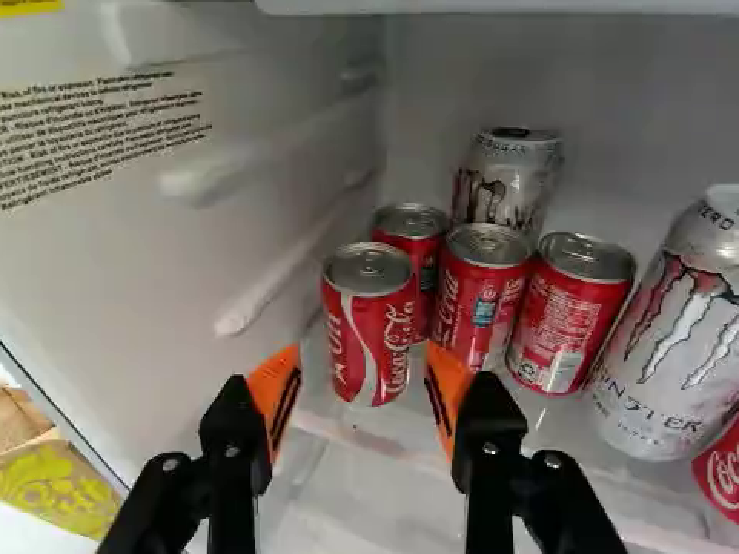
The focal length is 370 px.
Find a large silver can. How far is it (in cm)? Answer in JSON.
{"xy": [712, 326], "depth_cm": 16.1}
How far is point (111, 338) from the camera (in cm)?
14.8
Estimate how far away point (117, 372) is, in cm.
15.4
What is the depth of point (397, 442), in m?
0.235
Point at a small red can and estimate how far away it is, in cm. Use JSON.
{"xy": [374, 326], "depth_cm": 20.8}
